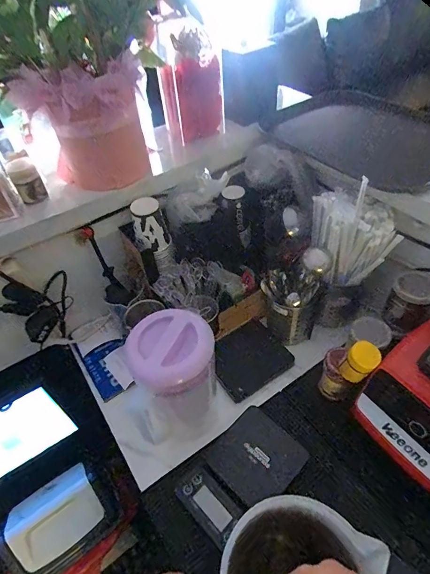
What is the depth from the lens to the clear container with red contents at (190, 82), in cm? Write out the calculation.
Edge pixels: (182, 17), (190, 144)
Physical size across the line of sight ~ 25.3 cm
Size in the image = sqrt((190 - 182)**2 + (144 - 17)**2) = 127 px
Focal length ~ 360 px
Distance = focal length * physical size / size in the image = 360 * 25.3 / 127 = 71.7 cm
